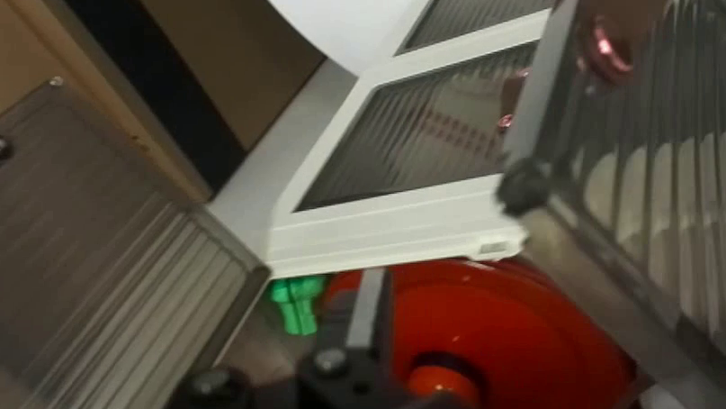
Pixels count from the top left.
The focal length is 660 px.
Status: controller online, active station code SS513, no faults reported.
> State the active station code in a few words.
Station code SS513
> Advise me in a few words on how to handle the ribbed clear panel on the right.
Move it gently, by its frame.
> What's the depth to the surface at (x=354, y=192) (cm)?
53.1 cm
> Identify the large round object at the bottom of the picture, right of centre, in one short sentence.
It looks like a red pot lid with a knob in the middle.
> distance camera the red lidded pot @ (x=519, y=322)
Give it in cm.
51.8 cm
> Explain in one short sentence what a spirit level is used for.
A spirit level is used to check whether a surface is perfectly horizontal or vertical.
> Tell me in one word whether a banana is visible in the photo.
No
